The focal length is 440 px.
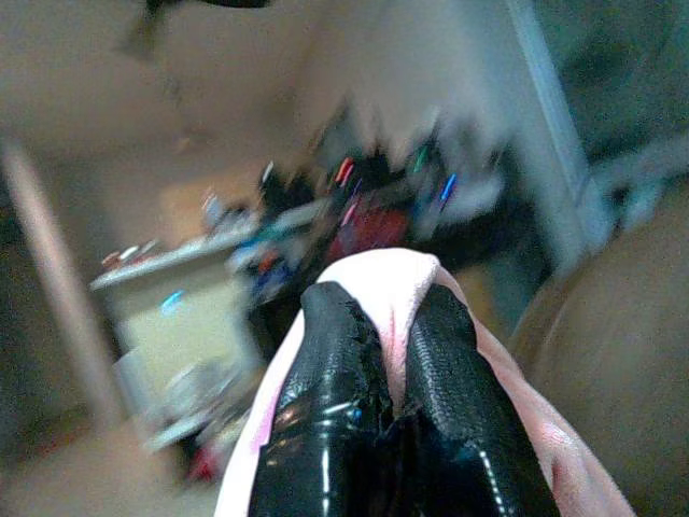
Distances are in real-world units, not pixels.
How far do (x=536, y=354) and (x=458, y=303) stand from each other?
506mm

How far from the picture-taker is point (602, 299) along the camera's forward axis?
0.516m

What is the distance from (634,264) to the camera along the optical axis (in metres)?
0.519

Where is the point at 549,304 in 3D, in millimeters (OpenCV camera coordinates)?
(258, 63, 561)

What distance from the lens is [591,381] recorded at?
491 mm

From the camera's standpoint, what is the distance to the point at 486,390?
61 millimetres

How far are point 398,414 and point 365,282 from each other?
28mm

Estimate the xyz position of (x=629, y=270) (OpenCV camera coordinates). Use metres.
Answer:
(0.333, 0.018, 0.518)

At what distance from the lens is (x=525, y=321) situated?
1.920 ft

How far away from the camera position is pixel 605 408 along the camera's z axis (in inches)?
18.93

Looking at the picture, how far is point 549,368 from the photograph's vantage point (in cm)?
51.4

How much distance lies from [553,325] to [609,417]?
11.1 cm

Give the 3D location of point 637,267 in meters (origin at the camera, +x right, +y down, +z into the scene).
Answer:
(0.341, 0.014, 0.515)

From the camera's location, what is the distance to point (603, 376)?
48.8cm

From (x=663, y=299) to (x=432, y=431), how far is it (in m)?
0.549

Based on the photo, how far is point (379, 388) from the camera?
61mm

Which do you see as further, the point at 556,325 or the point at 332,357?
the point at 556,325
